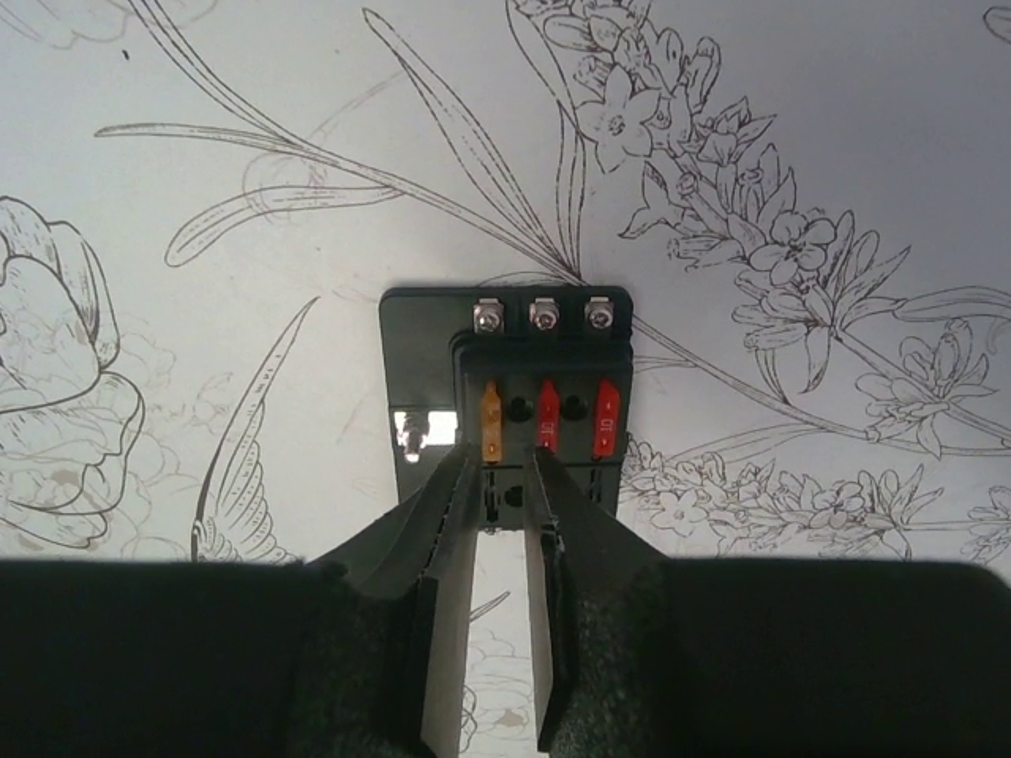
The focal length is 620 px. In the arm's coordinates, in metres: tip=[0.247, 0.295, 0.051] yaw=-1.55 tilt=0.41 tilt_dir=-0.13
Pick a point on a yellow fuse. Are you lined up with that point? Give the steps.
Yellow fuse: pixel (490, 403)
Spot straight below the gripper: (484, 415)
Offset right in the picture ≈ 0.002 m
Offset up in the picture ≈ 0.003 m
Picture right, in the arm's axes = (cos(yaw), sin(yaw)) = (cos(-1.55), sin(-1.55)) = (0.021, -1.000)
Picture up, in the arm's axes = (-sin(yaw), cos(yaw)) = (1.000, 0.021)
Move = offset right * picture right + offset up * picture up = 0.002 * (0.021, -1.000) + 0.003 * (1.000, 0.021) = (0.003, -0.002) m
Target = tip + move = (0.247, 0.295) + (0.003, -0.002) = (0.250, 0.293) m
Distance to move = sqrt(0.003^2 + (-0.002)^2) = 0.004 m
Lined up (within 0.02 m)? 0.004 < 0.02, so yes
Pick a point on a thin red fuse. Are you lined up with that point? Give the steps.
Thin red fuse: pixel (608, 401)
Spot straight below the gripper: (484, 415)
Offset right in the picture ≈ 0.034 m
Offset up in the picture ≈ 0.001 m
Picture right, in the arm's axes = (cos(yaw), sin(yaw)) = (cos(-1.55), sin(-1.55)) = (0.021, -1.000)
Picture up, in the arm's axes = (-sin(yaw), cos(yaw)) = (1.000, 0.021)
Move = offset right * picture right + offset up * picture up = 0.034 * (0.021, -1.000) + 0.001 * (1.000, 0.021) = (0.002, -0.034) m
Target = tip + move = (0.247, 0.295) + (0.002, -0.034) = (0.249, 0.261) m
Distance to move = sqrt(0.002^2 + (-0.034)^2) = 0.034 m
Lined up (within 0.02 m)? 0.034 >= 0.02, so no
